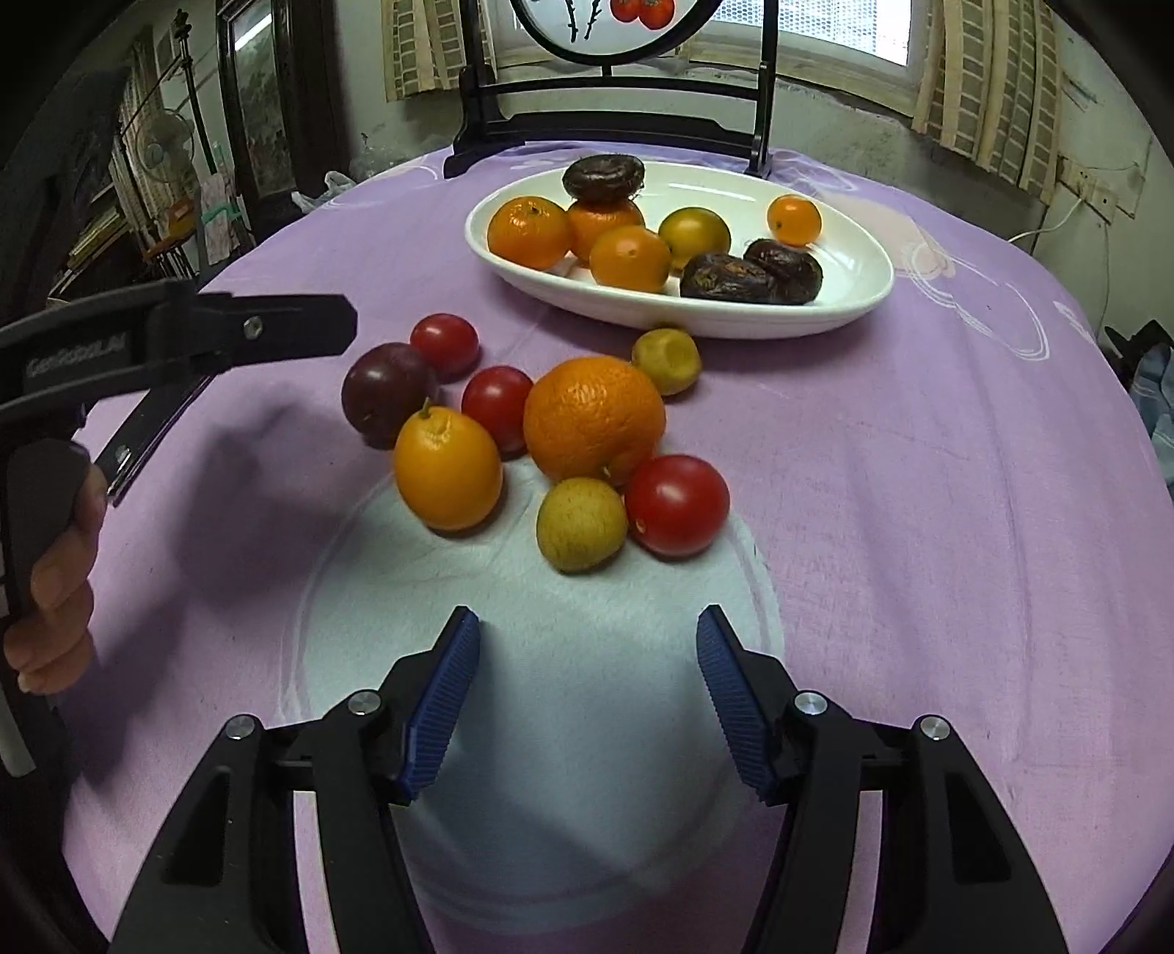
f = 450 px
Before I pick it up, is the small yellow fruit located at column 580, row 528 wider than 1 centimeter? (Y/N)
Y
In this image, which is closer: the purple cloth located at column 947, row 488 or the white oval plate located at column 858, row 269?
The purple cloth
